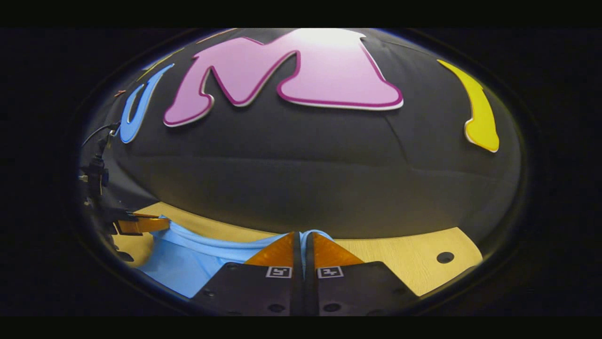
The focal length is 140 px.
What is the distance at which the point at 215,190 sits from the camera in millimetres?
243

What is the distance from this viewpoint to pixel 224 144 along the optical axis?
19.0 centimetres

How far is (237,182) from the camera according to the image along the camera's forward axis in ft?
0.737

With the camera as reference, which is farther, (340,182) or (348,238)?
(348,238)

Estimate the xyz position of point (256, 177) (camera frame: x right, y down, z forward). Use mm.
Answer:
(-71, -6, 216)

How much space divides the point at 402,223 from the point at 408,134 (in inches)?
9.23

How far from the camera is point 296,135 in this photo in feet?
0.579

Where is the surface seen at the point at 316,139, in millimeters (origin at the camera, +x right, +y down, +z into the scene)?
(19, -60, 176)

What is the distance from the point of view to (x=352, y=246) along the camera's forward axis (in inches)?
11.41

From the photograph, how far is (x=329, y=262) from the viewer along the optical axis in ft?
0.263

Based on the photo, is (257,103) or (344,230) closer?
(257,103)

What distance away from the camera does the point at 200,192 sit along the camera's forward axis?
9.92 inches

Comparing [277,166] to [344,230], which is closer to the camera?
[277,166]

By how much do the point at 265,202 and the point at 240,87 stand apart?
0.712ft

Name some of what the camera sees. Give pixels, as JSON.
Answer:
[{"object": "shirt", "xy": [187, 263]}]

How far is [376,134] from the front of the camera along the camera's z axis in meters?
0.161

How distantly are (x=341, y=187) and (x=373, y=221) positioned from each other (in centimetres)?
12.7

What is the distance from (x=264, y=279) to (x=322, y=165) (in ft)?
0.559
